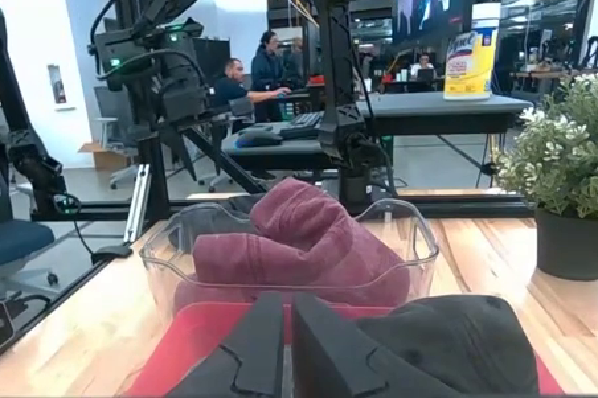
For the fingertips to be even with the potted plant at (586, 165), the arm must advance 311 mm.
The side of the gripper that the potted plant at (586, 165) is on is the right.
